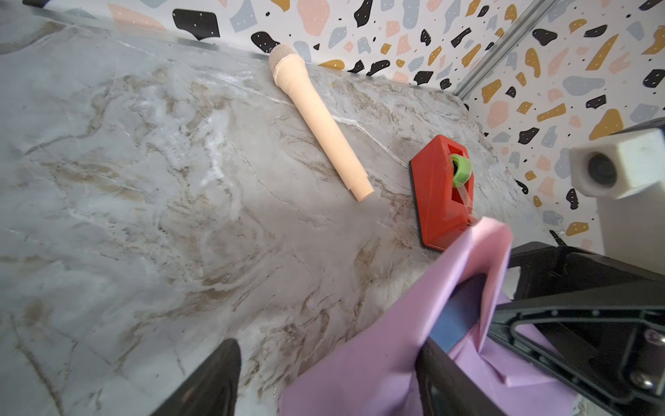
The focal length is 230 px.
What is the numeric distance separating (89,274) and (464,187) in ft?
1.319

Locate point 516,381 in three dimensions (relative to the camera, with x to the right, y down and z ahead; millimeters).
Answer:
(98, 78, 120)

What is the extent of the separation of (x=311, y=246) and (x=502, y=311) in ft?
0.572

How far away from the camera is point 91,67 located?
0.795 ft

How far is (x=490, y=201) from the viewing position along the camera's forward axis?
463 mm

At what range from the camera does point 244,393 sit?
0.180 meters

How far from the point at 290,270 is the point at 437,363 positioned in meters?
0.178

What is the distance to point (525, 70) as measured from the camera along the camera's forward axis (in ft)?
1.858

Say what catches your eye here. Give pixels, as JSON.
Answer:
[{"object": "gift box", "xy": [449, 325]}]

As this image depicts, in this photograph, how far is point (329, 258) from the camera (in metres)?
0.260

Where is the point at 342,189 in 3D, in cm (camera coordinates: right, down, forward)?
(1.9, -3.7, 31.2)

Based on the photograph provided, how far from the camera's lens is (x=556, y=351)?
0.126 m

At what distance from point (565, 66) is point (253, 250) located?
0.744 metres

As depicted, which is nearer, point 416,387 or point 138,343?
point 416,387

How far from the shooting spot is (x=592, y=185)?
15.1cm

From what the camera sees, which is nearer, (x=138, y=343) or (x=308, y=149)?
(x=138, y=343)

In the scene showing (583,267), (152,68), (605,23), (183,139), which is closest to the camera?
(583,267)

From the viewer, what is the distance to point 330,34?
0.417 meters
